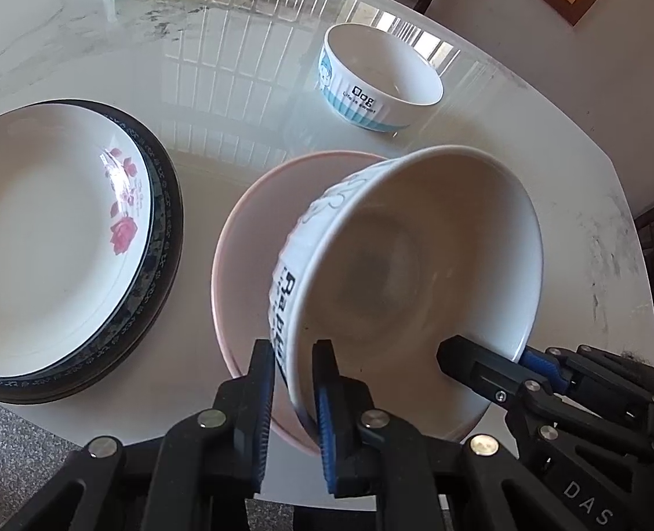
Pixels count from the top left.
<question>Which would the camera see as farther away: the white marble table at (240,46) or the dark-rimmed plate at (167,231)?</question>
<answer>The white marble table is more distant.</answer>
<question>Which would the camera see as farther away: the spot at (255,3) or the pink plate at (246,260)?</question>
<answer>The spot at (255,3) is more distant.</answer>
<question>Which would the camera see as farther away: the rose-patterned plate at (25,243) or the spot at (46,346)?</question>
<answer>The rose-patterned plate at (25,243) is more distant.</answer>
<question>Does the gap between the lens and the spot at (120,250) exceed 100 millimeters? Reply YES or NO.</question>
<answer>YES</answer>
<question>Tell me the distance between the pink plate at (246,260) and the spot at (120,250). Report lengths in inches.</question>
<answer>3 inches</answer>
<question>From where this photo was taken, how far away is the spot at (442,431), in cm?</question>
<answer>14 centimeters.</answer>
